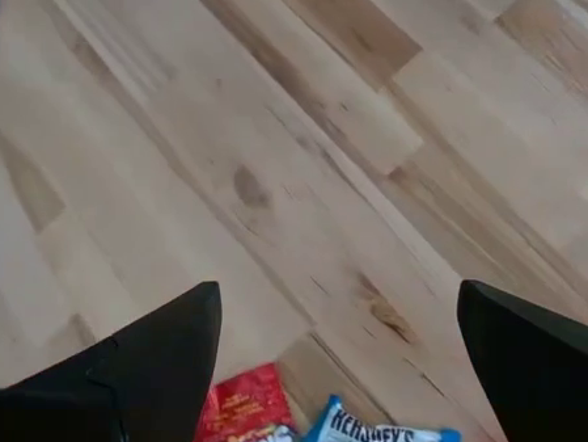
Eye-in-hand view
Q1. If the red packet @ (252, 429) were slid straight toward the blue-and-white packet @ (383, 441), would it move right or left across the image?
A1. right

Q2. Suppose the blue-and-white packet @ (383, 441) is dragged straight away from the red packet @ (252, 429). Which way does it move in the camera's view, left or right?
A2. right

